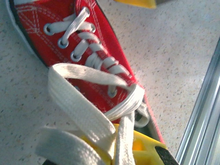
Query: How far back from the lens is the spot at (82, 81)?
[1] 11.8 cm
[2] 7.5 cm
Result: [1] 11.8 cm
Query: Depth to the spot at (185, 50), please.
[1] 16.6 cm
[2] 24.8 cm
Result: [2] 24.8 cm
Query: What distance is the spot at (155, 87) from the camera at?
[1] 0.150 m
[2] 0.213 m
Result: [2] 0.213 m
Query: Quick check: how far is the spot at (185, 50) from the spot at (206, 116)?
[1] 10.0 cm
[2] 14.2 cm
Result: [2] 14.2 cm
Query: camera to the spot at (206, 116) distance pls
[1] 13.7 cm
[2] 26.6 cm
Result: [2] 26.6 cm
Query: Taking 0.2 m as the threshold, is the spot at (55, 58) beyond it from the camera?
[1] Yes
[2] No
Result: [2] No
